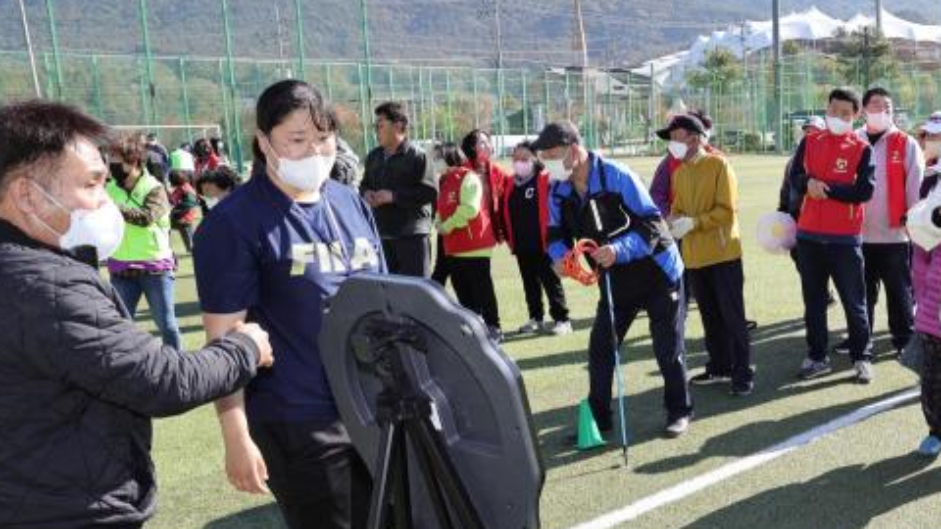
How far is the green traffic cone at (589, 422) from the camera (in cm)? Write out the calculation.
Opposite edges: (581, 401), (601, 446)
Real size ≈ 32.2 cm
Size in the image = √((601 - 581)² + (446 - 401)²) = 49 px
Focal length ≈ 970 px
Depth = focal length × real size / size in the image = 970 × 32.2 / 49 = 637.4 cm
